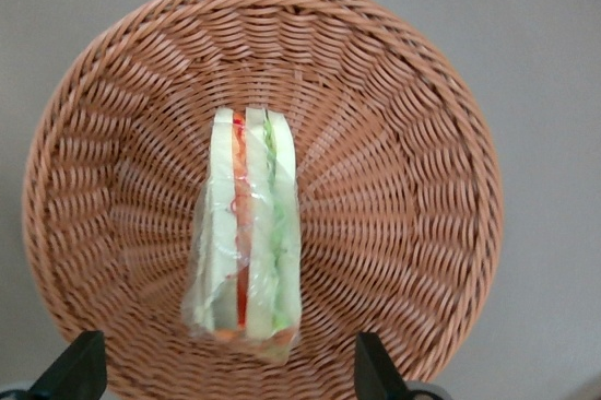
(1) Where in the image do you see the sandwich, and how far from the camera (in cm)? Don't guess: give missing if it isn't shown.
Solution: x=246, y=242, 20.5 centimeters
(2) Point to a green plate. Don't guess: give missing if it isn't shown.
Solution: missing
